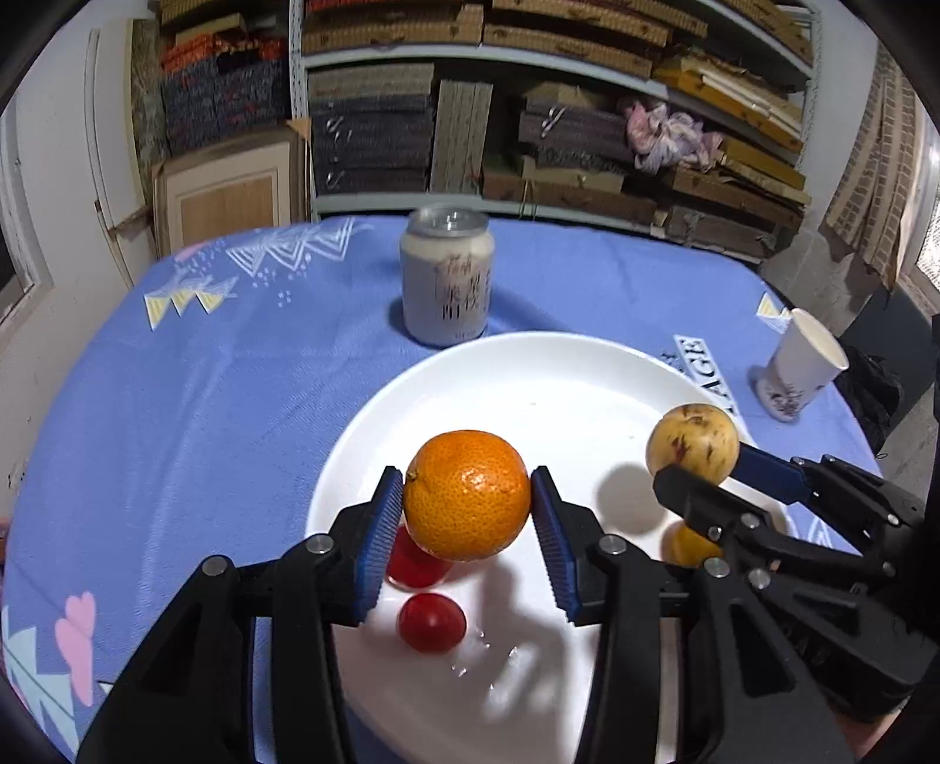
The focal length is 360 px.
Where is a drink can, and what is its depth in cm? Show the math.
Location: (445, 284)
Endpoints: (401, 273), (490, 280)
Apparent span = sqrt((490 - 401)^2 + (280 - 273)^2) = 89 px
Real span: about 6.0 cm
Depth = focal length * real span / apparent span = 360 * 6.0 / 89 = 24.3 cm
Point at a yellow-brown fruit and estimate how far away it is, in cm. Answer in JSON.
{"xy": [694, 442], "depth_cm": 12.0}
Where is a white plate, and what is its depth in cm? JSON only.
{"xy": [529, 376], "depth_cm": 22.1}
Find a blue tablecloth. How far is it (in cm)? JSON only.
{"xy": [177, 411], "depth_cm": 20.3}
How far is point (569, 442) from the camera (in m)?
0.204
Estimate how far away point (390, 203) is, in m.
1.075
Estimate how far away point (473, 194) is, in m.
1.071
